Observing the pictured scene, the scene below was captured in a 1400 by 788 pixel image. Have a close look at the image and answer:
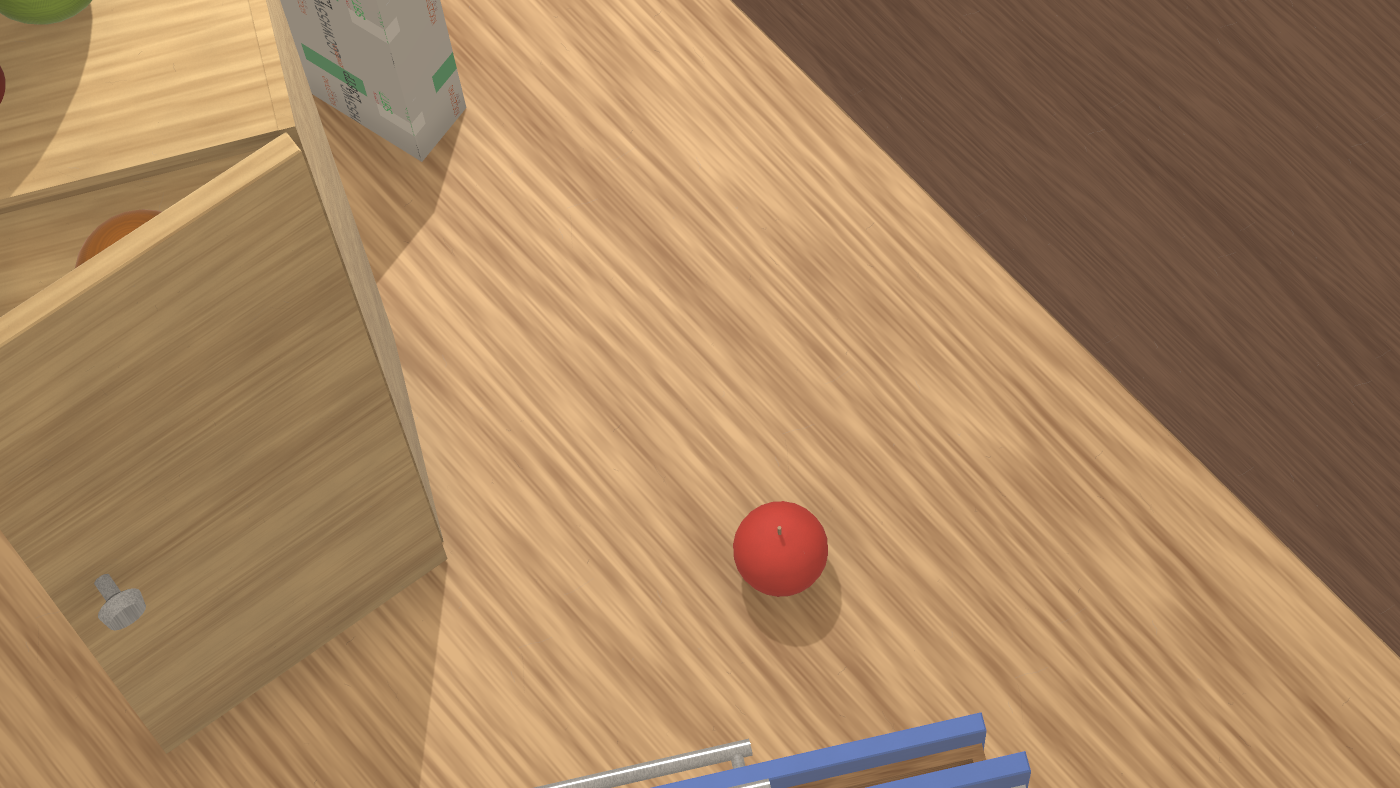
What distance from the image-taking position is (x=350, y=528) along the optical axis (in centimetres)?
183.4

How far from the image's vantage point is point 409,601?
6.450 ft

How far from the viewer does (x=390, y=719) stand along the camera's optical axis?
6.343 ft

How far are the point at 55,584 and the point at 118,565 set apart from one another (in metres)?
0.044

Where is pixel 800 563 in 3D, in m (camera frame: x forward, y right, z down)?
(1.910, 0.066, 0.111)

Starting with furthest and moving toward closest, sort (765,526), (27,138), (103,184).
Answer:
(765,526)
(103,184)
(27,138)

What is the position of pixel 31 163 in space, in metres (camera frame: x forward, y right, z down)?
(1.448, -0.330, -0.114)

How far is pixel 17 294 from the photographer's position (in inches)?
68.53

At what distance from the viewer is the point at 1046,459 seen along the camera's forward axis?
6.515ft

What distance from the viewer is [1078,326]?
9.161 feet

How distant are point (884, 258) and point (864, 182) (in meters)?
0.062

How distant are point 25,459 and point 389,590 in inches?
18.72

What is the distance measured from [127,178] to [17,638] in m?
0.376

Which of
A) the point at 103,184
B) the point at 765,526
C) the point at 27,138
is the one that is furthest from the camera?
the point at 765,526

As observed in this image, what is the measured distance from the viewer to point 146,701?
1842 mm

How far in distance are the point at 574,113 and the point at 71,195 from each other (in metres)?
0.457

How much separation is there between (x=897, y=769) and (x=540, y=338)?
43.8cm

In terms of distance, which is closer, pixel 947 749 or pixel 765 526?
pixel 947 749

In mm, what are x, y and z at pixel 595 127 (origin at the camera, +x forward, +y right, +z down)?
(2104, -75, -191)

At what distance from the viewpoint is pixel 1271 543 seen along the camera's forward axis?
6.411 feet

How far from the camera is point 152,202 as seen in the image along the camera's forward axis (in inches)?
69.35

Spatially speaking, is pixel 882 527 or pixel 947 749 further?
pixel 882 527
